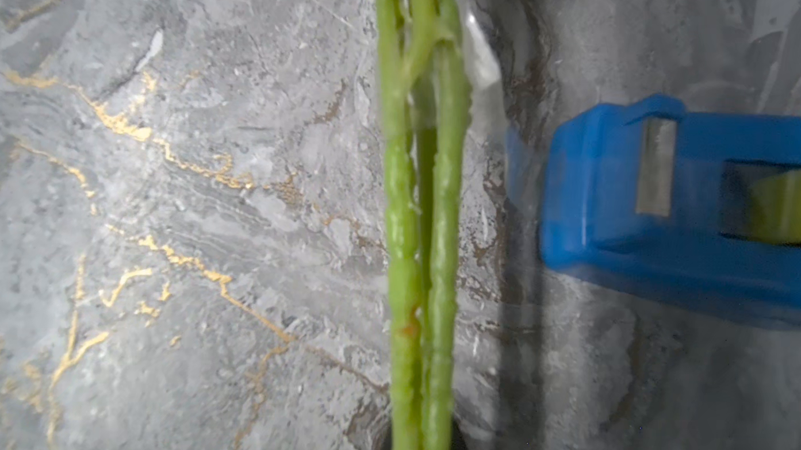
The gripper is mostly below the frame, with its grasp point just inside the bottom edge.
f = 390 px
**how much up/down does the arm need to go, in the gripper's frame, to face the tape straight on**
4.4 centimetres up

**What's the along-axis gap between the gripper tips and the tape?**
3.1 centimetres

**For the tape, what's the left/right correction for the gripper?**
9.9 centimetres right

